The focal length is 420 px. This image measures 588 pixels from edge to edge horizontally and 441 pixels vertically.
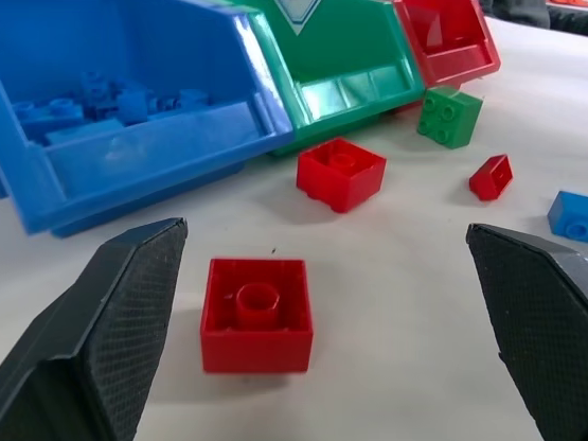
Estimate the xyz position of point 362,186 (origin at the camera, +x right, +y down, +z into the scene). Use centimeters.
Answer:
(3.4, -1.7, 20.7)

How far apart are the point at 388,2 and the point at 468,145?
112 millimetres

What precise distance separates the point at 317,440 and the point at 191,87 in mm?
206

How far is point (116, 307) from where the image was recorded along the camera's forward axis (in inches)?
2.58

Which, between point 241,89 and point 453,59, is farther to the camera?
point 453,59

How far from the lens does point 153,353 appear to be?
0.265 feet

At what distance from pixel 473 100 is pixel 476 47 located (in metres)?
0.10

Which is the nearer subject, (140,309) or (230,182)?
(140,309)

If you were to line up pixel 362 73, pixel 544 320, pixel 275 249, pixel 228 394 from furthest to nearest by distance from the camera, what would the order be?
pixel 362 73 > pixel 275 249 > pixel 228 394 > pixel 544 320

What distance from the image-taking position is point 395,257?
0.18 m

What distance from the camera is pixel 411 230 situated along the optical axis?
201mm

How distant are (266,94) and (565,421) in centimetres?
18.0

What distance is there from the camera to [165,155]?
175 millimetres

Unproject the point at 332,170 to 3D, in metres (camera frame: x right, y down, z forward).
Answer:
(0.018, -0.024, 0.202)

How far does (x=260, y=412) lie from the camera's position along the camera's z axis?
0.407 feet

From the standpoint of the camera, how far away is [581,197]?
207 millimetres

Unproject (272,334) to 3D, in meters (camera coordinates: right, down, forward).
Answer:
(-0.006, 0.032, 0.120)

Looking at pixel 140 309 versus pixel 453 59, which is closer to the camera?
pixel 140 309

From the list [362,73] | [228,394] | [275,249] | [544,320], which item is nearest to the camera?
[544,320]

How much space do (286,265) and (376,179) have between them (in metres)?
0.10

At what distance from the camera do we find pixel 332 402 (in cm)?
12.8

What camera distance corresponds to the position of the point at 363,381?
134 millimetres

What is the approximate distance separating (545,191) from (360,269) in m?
0.14
